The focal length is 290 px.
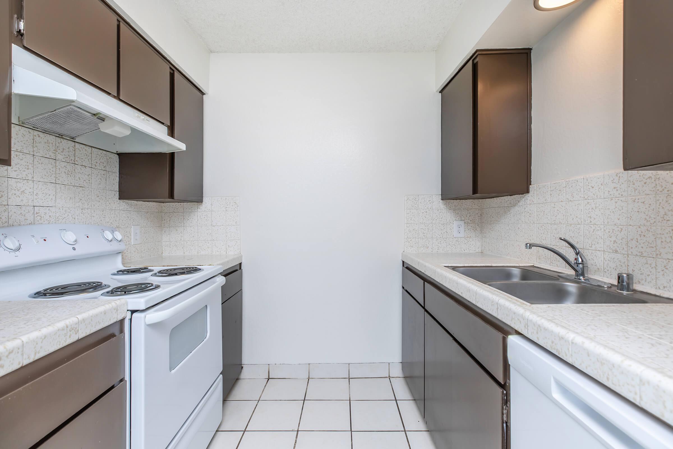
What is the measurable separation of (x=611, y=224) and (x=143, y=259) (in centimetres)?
251

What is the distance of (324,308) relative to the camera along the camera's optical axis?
7.07 feet

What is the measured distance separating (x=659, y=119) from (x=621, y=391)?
0.57 m

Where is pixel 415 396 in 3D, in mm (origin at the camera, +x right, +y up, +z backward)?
(482, -1045, -1751)

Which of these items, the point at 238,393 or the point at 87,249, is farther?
the point at 238,393

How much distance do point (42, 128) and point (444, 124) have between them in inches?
86.8

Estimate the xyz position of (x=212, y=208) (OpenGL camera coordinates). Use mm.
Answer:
(-935, 117, -2164)

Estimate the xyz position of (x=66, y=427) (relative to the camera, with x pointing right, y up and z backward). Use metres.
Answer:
(-0.64, -0.48, -0.68)

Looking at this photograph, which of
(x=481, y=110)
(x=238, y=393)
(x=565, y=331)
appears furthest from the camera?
(x=238, y=393)

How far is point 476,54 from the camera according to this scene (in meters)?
1.62

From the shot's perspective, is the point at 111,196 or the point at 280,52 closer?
the point at 111,196

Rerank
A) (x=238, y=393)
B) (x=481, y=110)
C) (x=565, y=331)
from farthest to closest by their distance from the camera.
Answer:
(x=238, y=393) → (x=481, y=110) → (x=565, y=331)

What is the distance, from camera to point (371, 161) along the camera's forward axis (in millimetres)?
2146

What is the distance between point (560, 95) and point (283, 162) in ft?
5.52

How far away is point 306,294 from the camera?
215 centimetres

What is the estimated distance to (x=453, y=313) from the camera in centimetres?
119

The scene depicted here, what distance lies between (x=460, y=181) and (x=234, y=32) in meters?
1.76

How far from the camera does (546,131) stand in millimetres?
1528

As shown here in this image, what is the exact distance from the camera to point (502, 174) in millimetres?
1641

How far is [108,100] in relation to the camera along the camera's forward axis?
123 centimetres

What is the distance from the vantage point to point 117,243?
153 centimetres

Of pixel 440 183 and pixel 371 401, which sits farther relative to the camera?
pixel 440 183

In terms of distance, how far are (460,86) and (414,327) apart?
5.05 feet
